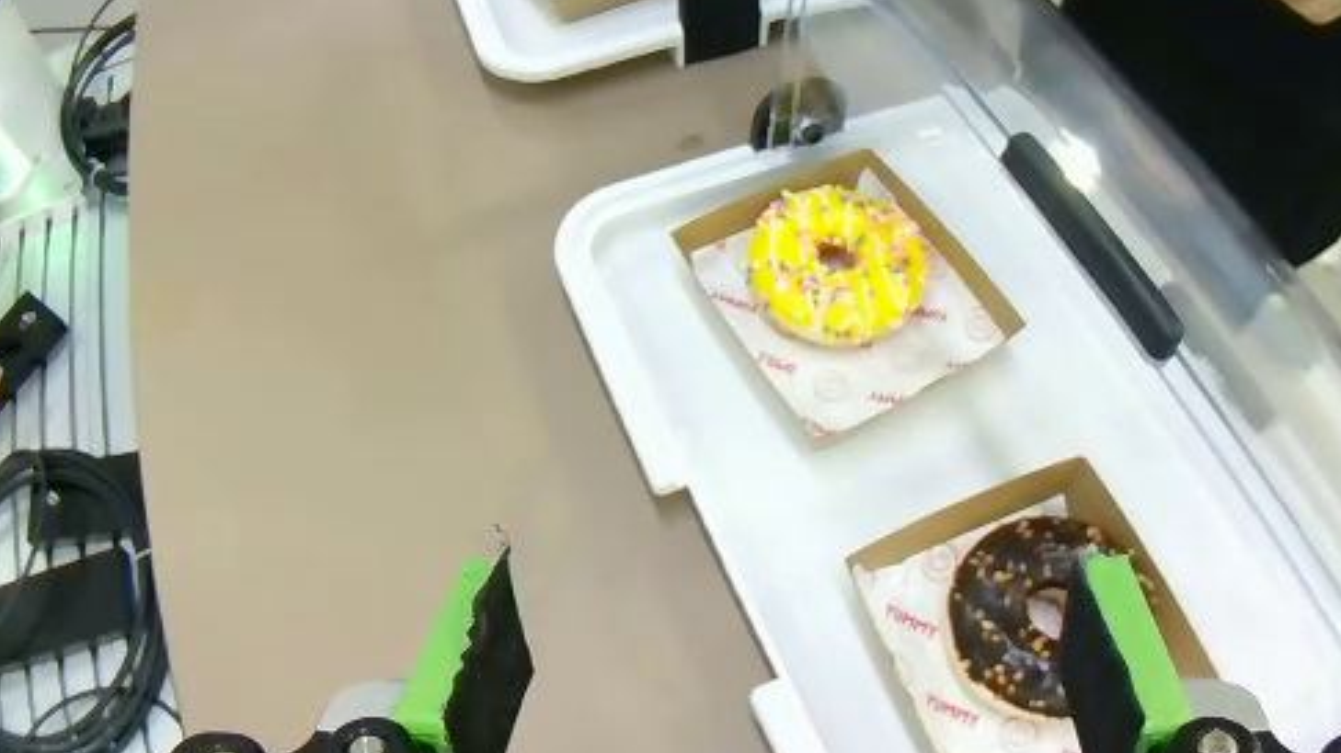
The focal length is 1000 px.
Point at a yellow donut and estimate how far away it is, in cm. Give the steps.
Position in the image: (840, 268)
Opposite edges: (750, 246), (922, 289)
Apparent size = sqrt((922 - 750)^2 + (289 - 246)^2) = 177 px
Real size: about 9.1 cm
Depth = focal length * real size / apparent size = 1000 * 9.1 / 177 = 51.4 cm
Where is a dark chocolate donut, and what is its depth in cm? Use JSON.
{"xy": [1025, 558], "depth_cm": 42.1}
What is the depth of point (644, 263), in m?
0.529
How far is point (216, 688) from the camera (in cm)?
39.1
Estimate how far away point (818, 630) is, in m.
0.425
